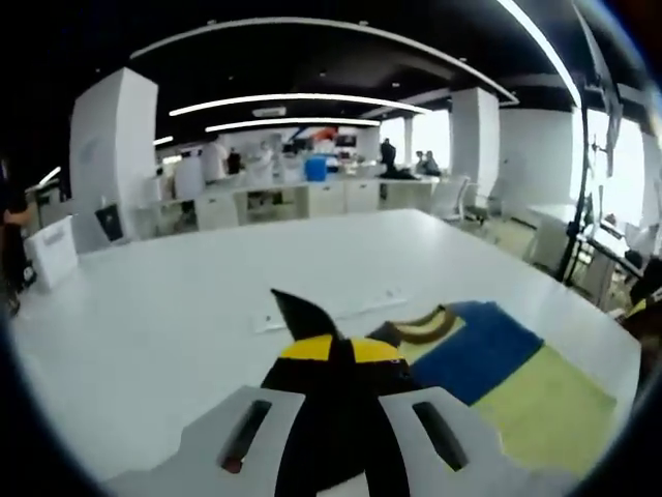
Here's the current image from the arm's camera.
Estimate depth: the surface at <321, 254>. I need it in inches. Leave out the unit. 23.0
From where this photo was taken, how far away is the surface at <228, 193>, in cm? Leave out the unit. 186.6
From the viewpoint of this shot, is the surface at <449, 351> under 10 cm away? no
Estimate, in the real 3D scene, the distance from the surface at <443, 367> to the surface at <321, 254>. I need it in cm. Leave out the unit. 41.8
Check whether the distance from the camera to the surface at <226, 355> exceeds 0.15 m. yes
